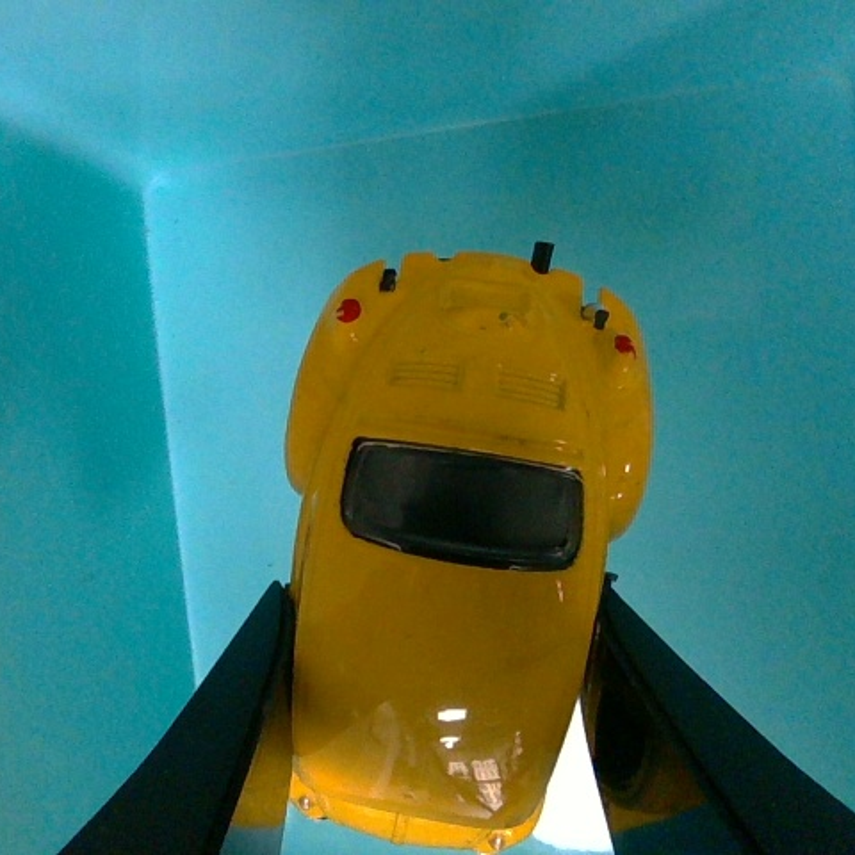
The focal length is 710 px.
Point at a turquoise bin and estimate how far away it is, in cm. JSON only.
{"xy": [130, 191], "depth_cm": 23.4}
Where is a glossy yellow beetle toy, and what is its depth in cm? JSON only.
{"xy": [471, 423], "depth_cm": 8.0}
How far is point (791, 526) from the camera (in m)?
0.212
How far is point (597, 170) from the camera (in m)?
0.211
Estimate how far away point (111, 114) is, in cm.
19.3
